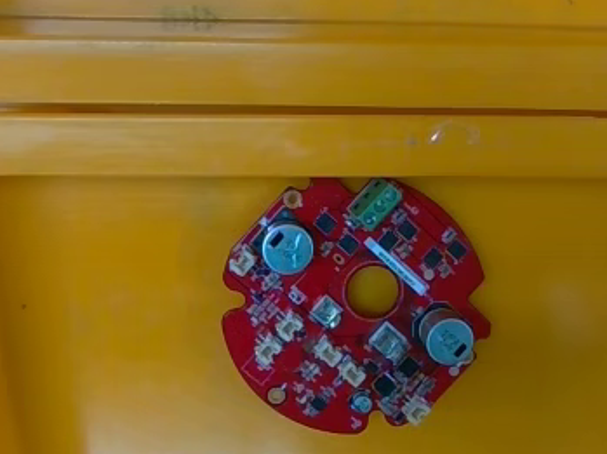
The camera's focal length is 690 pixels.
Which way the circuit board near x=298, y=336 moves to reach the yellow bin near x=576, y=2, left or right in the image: right.
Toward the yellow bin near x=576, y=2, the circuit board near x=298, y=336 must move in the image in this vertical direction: up.
